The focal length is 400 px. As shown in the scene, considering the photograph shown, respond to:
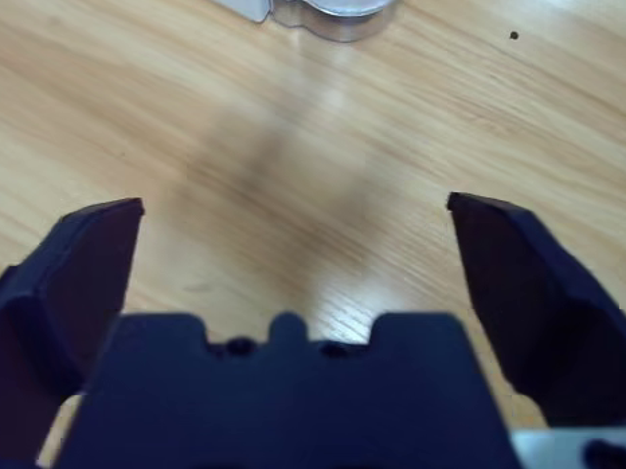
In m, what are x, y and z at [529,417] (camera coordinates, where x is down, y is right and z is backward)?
(0.095, 0.113, -0.218)

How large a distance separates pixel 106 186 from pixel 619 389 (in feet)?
0.780

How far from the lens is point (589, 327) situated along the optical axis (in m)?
0.074

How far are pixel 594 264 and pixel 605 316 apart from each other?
19.2cm

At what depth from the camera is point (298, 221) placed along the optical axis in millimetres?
228

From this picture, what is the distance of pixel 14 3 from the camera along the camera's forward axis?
22.9 centimetres

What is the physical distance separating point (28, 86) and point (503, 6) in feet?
0.944

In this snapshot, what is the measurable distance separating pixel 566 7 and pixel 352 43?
0.128 metres

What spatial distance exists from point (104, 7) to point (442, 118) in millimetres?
215

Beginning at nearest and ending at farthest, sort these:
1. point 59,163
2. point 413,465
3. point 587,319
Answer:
point 413,465 < point 587,319 < point 59,163

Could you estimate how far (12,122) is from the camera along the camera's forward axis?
0.225 meters

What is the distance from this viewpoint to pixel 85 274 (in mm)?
83

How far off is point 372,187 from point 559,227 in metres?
0.106

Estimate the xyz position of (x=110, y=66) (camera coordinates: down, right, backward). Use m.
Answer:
(-0.101, -0.121, -0.229)

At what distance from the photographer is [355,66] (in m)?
0.234

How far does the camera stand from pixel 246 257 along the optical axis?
22.6 cm

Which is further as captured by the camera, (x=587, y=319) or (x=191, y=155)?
(x=191, y=155)

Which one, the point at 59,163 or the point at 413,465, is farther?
the point at 59,163

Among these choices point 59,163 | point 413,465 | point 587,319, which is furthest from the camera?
point 59,163

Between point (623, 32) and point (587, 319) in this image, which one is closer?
point (587, 319)

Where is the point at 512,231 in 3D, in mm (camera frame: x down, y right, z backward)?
(-1, 45, -93)

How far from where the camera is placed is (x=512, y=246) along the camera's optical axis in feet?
0.304

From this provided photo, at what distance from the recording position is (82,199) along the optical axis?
0.224 m
